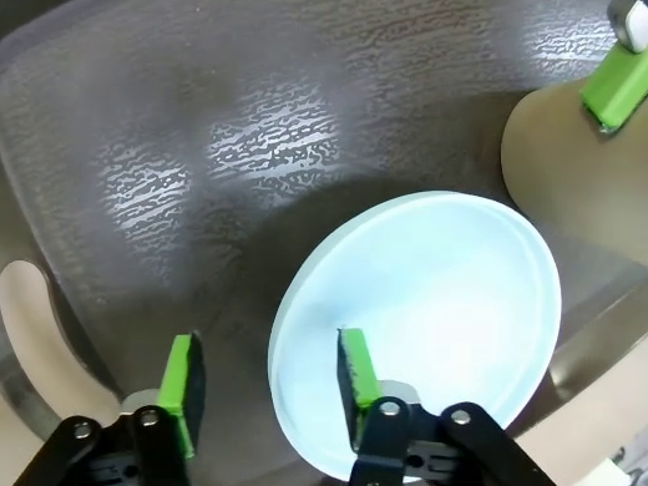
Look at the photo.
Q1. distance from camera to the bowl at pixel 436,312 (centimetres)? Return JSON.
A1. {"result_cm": 16.7}

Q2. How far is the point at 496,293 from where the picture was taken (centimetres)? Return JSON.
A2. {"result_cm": 16.1}

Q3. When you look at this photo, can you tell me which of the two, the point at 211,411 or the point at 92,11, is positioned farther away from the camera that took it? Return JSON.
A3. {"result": "point at 211,411"}

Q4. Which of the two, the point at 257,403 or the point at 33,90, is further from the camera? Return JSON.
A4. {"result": "point at 257,403"}

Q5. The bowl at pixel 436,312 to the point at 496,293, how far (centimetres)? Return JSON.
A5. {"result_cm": 2.4}

